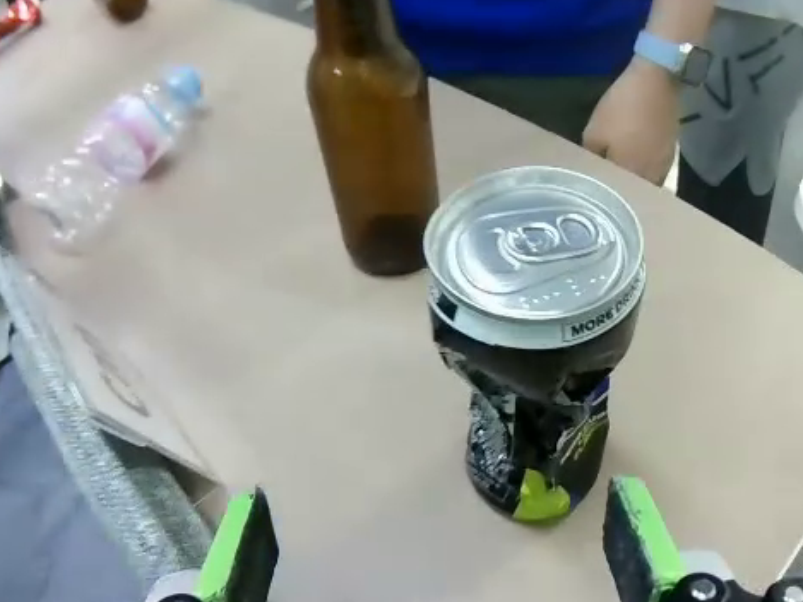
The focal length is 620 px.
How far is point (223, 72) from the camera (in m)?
0.500
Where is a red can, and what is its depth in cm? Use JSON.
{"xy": [21, 16], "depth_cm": 68.3}
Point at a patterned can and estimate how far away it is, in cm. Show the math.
Pixel: (535, 250)
Endpoints: (441, 352), (630, 335)
Apparent size = √((630 − 441)² + (352 − 335)²) = 190 px
Real size ≈ 4.8 cm
Depth = focal length × real size ÷ apparent size = 620 × 4.8 ÷ 190 = 15.7 cm
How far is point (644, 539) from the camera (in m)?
0.115
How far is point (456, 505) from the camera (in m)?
0.244
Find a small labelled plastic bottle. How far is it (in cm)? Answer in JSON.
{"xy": [79, 190], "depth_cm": 35.5}
